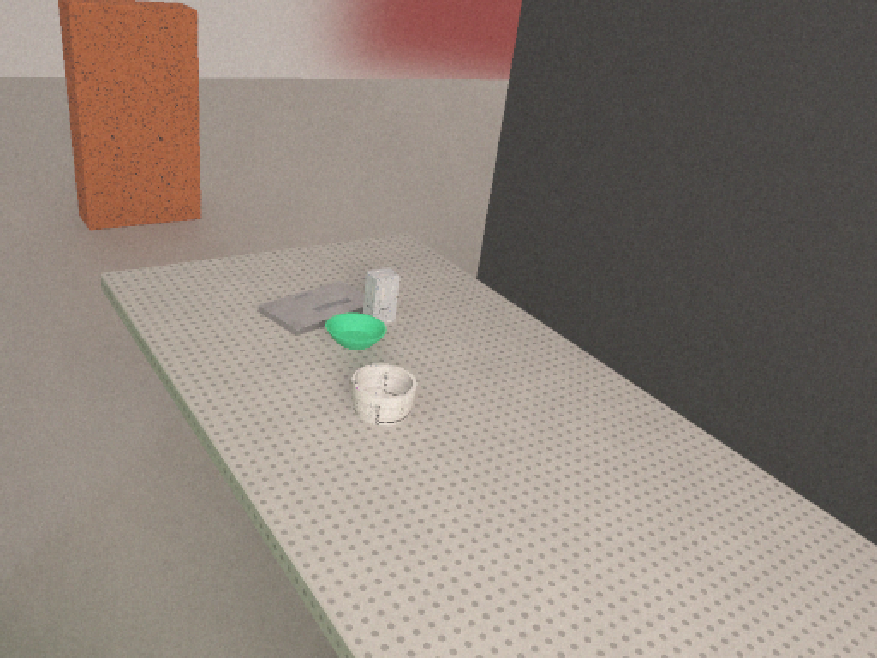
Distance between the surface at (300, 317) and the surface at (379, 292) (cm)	11.9 cm
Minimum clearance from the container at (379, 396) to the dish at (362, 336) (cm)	9.1 cm
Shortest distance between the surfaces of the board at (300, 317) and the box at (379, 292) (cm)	0.9 cm
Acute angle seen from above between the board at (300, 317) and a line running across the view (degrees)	48 deg
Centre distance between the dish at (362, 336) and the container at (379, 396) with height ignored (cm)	17.2 cm
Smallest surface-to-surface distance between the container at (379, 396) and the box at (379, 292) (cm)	17.6 cm
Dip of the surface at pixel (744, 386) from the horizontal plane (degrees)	90 deg
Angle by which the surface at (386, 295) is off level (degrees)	90 deg
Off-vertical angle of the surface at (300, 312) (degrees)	90 deg
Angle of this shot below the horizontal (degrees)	28 deg
